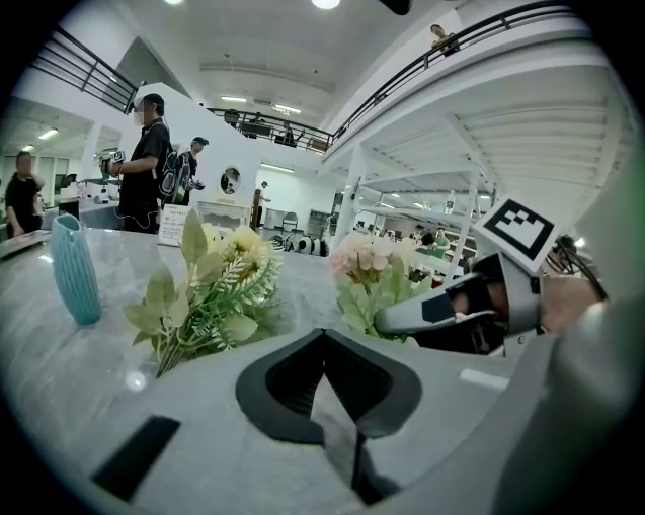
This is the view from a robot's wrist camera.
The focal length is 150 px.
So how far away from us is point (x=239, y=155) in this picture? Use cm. 266.4 cm
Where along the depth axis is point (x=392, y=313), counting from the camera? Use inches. 5.1 in
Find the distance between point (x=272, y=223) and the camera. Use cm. 539.9 cm
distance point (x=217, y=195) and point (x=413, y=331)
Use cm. 363.7 cm
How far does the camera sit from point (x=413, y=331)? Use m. 0.113 m
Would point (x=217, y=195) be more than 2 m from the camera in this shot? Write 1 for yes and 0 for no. 1
